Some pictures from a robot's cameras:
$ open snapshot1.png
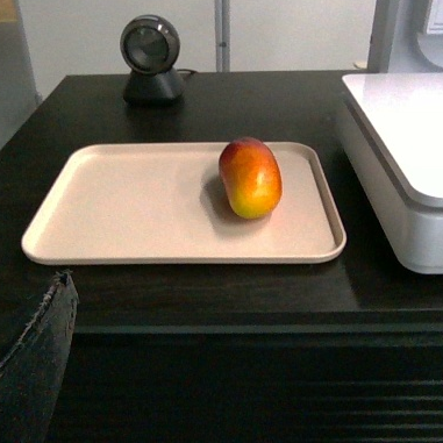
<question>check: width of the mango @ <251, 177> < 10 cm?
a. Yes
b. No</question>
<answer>a</answer>
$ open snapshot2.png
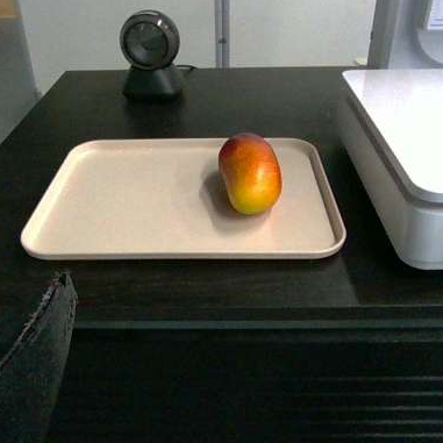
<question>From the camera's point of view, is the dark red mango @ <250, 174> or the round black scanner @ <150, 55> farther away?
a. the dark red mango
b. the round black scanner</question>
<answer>b</answer>
